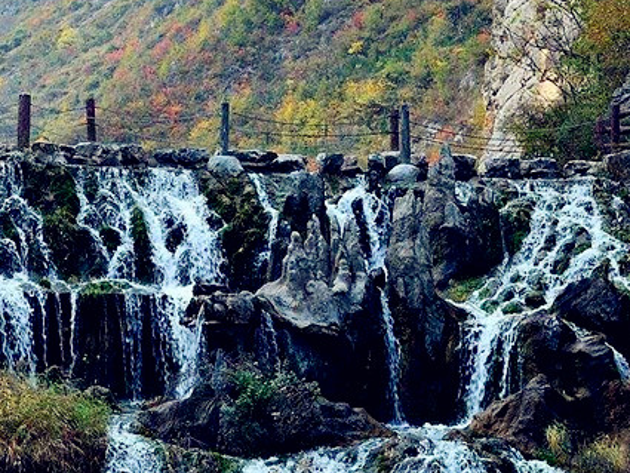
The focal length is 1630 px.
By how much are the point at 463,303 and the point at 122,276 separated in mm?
10261

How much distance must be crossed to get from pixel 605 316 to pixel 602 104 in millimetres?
19676

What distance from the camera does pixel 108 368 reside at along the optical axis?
4531cm

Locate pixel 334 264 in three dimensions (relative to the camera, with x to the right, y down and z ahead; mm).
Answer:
(543, 797, 46233)

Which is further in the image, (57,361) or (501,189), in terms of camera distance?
(501,189)

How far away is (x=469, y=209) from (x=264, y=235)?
6619 mm

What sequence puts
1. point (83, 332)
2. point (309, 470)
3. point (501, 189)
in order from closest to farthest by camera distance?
point (309, 470) → point (83, 332) → point (501, 189)

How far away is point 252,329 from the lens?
43288mm

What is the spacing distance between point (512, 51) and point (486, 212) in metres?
27.2

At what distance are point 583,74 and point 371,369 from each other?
26.2m

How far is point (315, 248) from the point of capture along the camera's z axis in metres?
45.4

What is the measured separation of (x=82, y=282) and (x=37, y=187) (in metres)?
4.61

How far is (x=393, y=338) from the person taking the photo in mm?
46119

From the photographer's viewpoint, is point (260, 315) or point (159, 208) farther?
point (159, 208)

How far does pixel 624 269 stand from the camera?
49335mm

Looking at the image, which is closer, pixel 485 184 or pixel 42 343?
pixel 42 343

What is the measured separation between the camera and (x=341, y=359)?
44749 millimetres

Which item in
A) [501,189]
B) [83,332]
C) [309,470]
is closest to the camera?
[309,470]

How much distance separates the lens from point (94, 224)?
5040 cm

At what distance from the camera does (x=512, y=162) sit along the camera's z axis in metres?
57.4

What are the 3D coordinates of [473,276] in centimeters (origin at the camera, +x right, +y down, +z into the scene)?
(490, 124, 5081)

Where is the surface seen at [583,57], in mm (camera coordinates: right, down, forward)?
(10873, -7269, 67179)

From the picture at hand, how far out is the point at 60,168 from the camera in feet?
170
